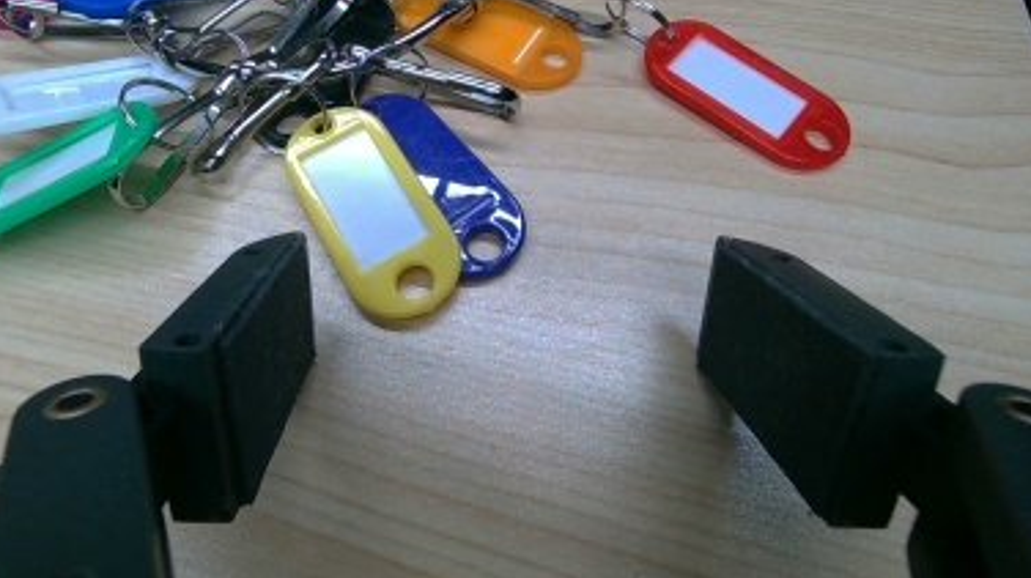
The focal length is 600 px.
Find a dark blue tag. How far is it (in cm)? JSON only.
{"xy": [464, 187], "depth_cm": 11.7}
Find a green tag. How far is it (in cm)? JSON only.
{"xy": [42, 176], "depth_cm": 10.9}
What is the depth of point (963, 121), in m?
0.13
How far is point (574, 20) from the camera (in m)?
0.14
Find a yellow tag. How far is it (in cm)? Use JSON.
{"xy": [366, 212], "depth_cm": 11.2}
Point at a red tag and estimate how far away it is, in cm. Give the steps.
Position in the image: (747, 91)
Opposite edges: (651, 38), (843, 154)
Span in the image = sqrt((843 - 651)^2 + (154 - 38)^2) = 224 px
Real span ≈ 4.8 cm
Depth = focal length * real span / span in the image = 600 * 4.8 / 224 = 12.9 cm
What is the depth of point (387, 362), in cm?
10.5
